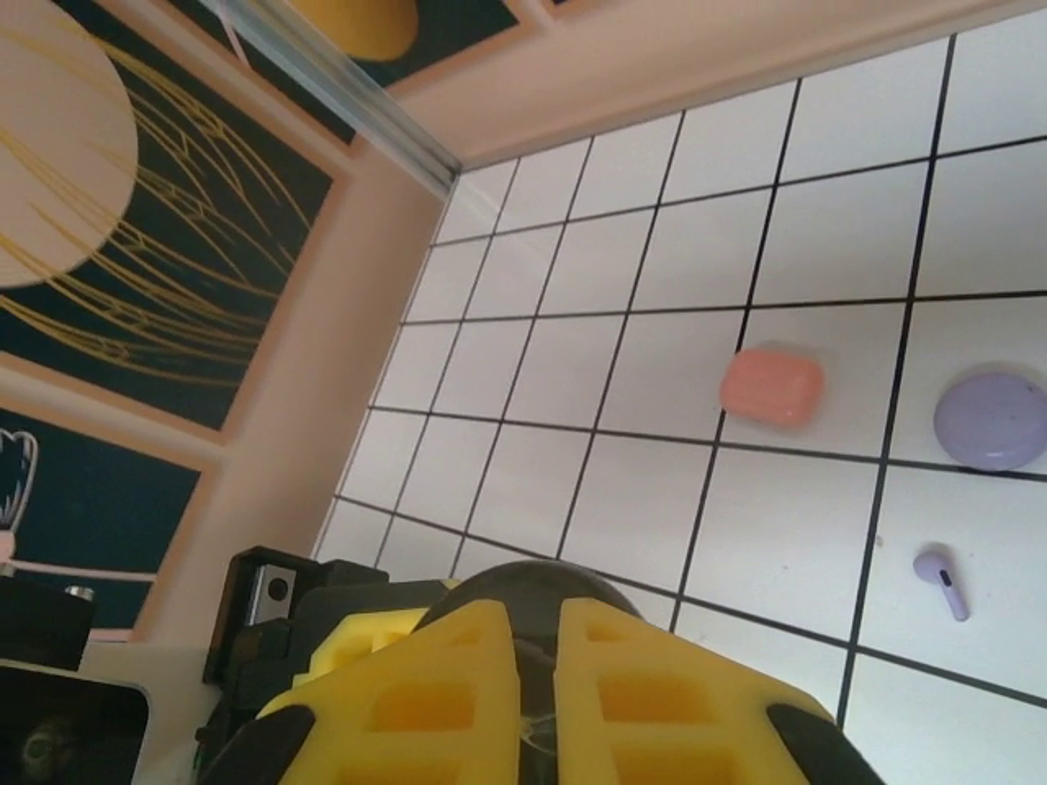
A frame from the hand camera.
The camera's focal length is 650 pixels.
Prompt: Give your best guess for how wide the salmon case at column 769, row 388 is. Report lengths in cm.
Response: 5.8 cm

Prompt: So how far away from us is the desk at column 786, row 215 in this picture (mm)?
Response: 453 mm

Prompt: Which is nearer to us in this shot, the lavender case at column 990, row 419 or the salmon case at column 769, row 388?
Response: the lavender case

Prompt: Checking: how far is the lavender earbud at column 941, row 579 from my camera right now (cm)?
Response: 30.4 cm

